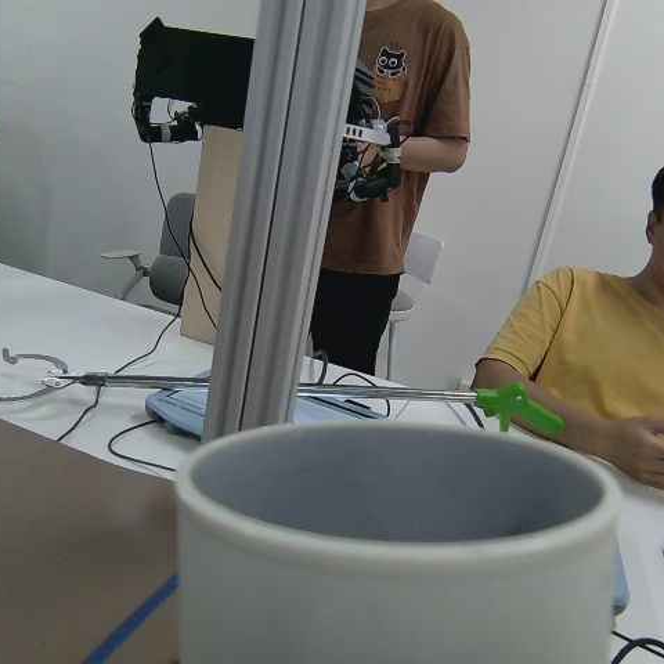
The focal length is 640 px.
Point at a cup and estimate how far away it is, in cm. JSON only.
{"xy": [284, 540], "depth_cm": 9.5}
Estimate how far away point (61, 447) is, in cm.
58.0
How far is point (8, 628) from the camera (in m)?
0.38
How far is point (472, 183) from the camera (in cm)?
225.5
